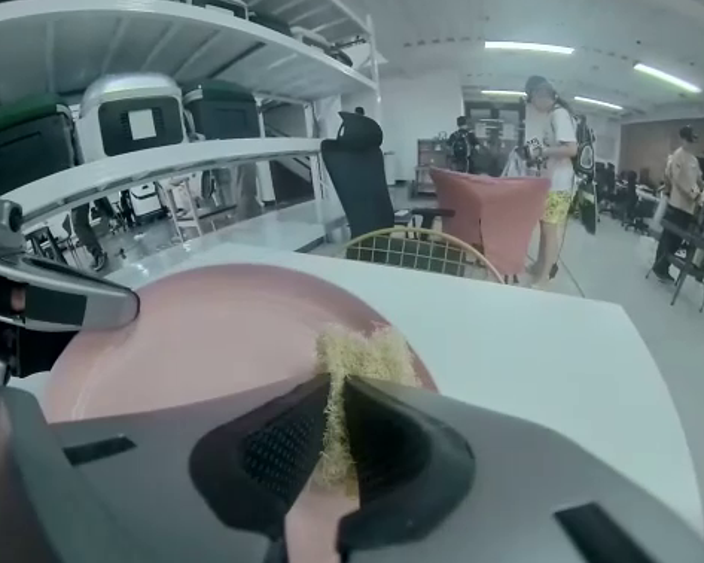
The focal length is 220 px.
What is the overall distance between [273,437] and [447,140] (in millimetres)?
5199

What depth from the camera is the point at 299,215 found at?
1354 mm

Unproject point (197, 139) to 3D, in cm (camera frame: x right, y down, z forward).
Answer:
(-48.0, -43.9, 53.4)

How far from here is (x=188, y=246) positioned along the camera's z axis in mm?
953

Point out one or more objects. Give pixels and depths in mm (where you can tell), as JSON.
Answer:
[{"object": "plate", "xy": [191, 335]}, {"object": "sponge", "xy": [362, 355], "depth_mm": 123}]

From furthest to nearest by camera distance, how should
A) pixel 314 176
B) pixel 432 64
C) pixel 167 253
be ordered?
pixel 432 64 > pixel 314 176 > pixel 167 253

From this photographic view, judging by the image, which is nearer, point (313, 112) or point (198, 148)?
point (198, 148)

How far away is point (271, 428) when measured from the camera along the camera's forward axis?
0.063m

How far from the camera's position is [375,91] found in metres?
1.248

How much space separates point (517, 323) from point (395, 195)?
4728 mm

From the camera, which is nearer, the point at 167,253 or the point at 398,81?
the point at 167,253

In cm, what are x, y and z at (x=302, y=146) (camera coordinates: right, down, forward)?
(-19.4, -53.8, 79.7)

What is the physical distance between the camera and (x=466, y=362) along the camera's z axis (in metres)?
0.191

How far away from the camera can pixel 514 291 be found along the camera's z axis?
0.271 m

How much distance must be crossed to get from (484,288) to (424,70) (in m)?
5.214

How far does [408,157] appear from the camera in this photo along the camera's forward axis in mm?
4249

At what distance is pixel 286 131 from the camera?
3.631 metres

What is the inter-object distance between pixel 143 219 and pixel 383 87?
5.602 metres
